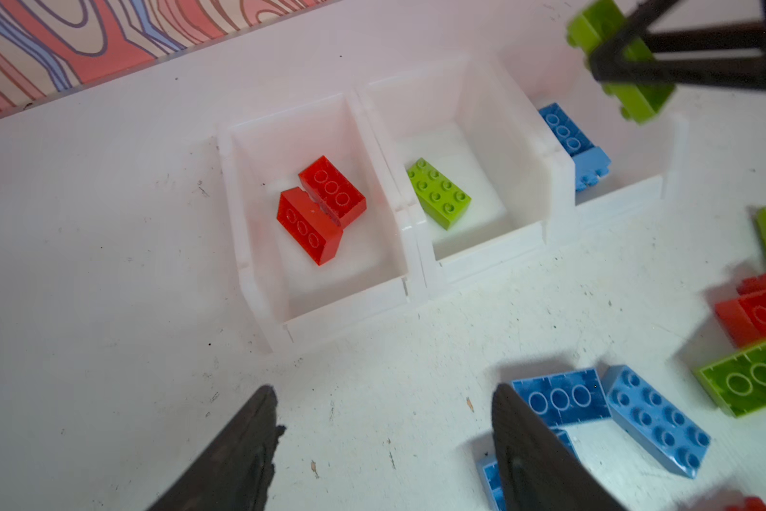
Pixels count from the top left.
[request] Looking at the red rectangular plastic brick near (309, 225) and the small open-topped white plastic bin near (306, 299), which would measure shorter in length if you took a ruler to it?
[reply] red rectangular plastic brick
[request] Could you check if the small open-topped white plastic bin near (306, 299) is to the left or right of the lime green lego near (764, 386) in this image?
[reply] left
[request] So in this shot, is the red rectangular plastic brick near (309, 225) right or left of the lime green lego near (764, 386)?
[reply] left
